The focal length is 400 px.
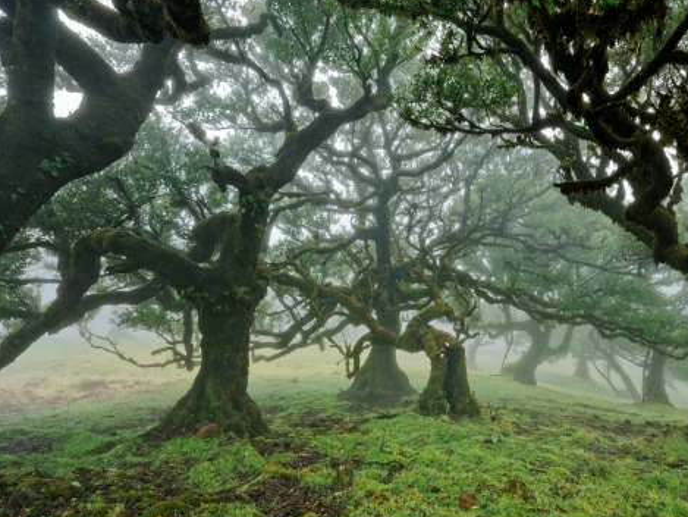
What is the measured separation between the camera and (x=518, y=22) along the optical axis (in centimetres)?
534

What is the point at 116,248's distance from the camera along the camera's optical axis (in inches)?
371

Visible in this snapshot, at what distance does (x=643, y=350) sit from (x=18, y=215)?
32109 mm

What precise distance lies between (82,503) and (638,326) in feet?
41.9

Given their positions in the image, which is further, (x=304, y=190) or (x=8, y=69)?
(x=304, y=190)

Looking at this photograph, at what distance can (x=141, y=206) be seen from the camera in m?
10.8

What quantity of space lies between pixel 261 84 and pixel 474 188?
10.7 meters

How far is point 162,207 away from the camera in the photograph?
11.6m

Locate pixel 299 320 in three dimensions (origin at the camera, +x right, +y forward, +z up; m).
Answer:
(-1.07, 12.27, -1.75)

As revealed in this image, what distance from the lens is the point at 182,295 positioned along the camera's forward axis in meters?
9.35

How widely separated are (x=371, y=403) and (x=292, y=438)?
5.79 meters

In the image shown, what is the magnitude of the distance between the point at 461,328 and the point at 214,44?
10904 millimetres

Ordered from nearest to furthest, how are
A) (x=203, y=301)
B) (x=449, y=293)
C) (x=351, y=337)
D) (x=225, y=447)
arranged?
1. (x=225, y=447)
2. (x=203, y=301)
3. (x=449, y=293)
4. (x=351, y=337)

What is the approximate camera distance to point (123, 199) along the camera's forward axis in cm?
1063

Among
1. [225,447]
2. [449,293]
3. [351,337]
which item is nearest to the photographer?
[225,447]

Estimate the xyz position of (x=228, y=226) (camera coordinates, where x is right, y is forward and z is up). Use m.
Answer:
(-2.76, 10.90, 0.87)

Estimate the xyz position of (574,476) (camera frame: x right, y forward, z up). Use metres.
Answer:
(3.58, 5.88, -3.32)

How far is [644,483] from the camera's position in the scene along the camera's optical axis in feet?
18.4

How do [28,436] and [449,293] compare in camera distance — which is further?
[449,293]

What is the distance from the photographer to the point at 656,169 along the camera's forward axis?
4.05 m

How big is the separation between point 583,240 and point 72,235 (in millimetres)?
17601

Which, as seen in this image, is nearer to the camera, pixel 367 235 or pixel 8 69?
pixel 8 69

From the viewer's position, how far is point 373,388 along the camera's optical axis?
1443cm
